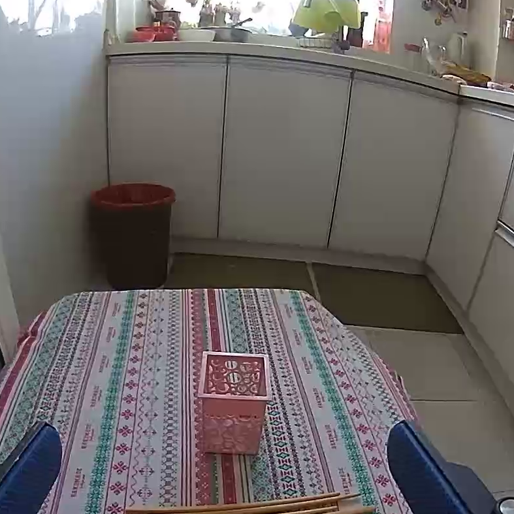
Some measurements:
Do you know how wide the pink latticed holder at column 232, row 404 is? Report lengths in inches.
2.9 inches

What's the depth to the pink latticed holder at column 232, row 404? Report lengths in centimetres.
41.9 centimetres

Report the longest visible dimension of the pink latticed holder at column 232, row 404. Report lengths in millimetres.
121 millimetres

